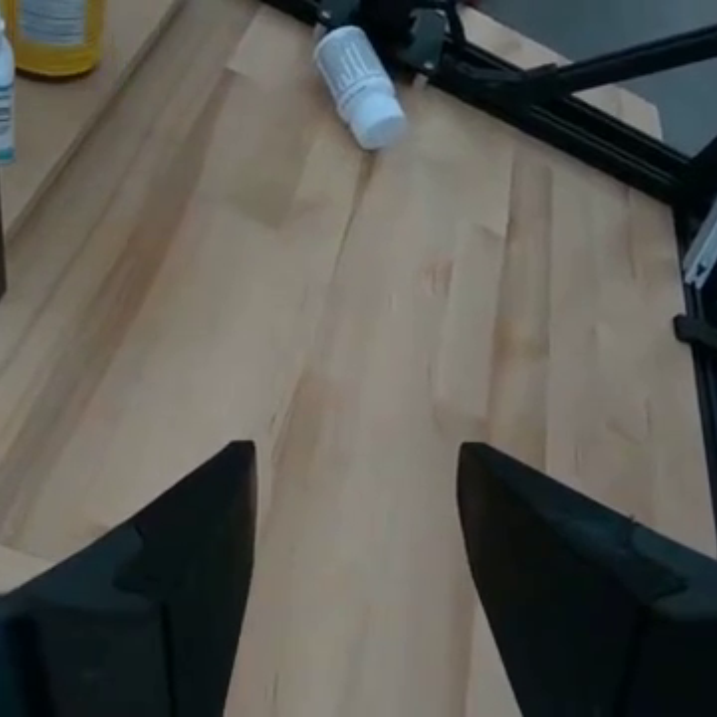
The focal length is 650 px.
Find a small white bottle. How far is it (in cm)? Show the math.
Pixel: (349, 62)
Edge pixels: (335, 101), (386, 75)
Span in the image = sqrt((386 - 335)^2 + (101 - 75)^2) = 57 px
Actual span: about 4.7 cm
Distance = focal length * actual span / span in the image = 650 * 4.7 / 57 = 53.6 cm
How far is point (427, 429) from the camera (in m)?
0.434
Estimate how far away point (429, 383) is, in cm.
45.3
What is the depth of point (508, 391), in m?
0.476
